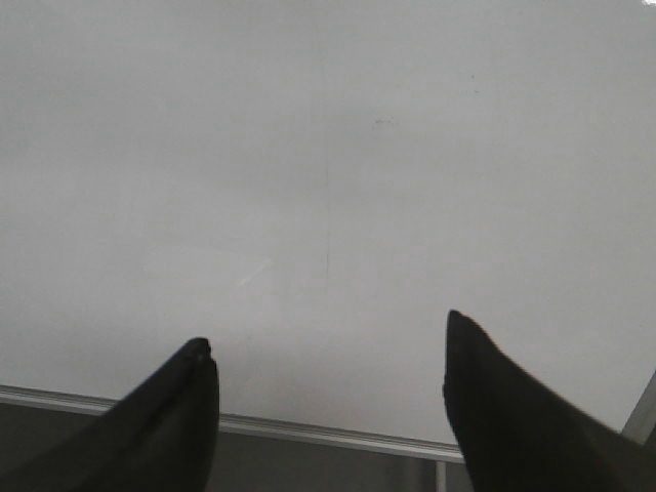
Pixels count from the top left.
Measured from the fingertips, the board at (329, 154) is 19.6 cm away.
